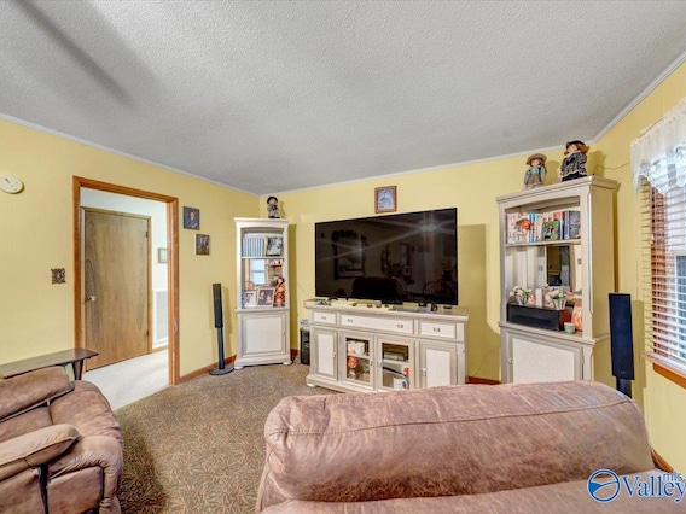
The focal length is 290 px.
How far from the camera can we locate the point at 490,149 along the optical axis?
272 centimetres

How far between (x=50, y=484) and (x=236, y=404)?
1576 mm

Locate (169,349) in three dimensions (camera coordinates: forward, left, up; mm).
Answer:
(3031, 1912, -1011)

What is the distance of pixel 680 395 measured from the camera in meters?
1.71

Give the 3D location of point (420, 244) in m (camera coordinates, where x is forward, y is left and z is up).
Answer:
(2.75, -0.72, 0.12)

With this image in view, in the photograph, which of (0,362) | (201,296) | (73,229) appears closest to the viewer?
(0,362)

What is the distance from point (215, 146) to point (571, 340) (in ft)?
10.5

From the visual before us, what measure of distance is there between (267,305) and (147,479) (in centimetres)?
212

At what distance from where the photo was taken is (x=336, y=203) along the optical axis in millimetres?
3766

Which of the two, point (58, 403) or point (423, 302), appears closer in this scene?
point (58, 403)

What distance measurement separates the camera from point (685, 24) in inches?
53.7

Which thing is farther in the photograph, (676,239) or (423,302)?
(423,302)

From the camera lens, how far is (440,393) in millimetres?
854

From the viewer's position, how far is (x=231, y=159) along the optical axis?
282cm

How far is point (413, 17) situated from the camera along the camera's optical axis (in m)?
1.25

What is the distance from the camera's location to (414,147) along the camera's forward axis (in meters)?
2.66

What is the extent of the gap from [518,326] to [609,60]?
70.7 inches

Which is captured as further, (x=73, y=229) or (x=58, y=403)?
(x=73, y=229)

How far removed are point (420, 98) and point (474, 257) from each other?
1.78 meters

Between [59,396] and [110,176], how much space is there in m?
1.84

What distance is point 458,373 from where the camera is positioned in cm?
244

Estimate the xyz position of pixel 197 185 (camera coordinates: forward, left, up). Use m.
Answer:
(3.33, 1.76, 0.86)

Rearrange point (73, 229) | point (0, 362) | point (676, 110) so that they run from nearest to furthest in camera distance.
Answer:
point (676, 110) → point (0, 362) → point (73, 229)
